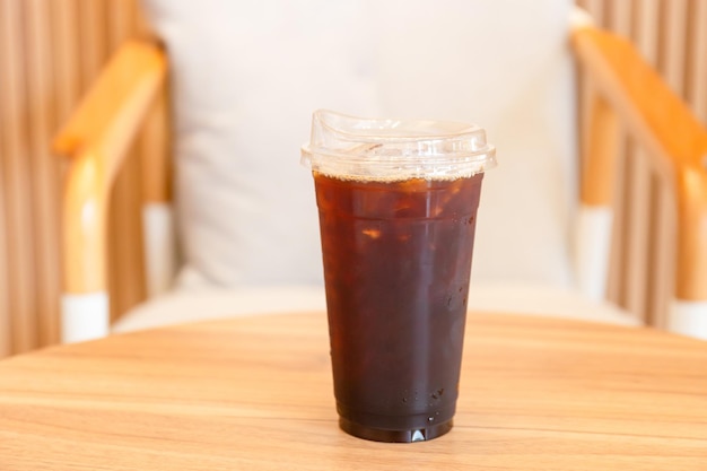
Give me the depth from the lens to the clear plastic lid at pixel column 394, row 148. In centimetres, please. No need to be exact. 85 centimetres
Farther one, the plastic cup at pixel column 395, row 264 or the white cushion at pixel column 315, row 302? the white cushion
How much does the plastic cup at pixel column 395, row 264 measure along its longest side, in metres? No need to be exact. 0.18 metres
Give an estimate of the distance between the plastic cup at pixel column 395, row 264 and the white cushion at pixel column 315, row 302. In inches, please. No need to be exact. 21 inches
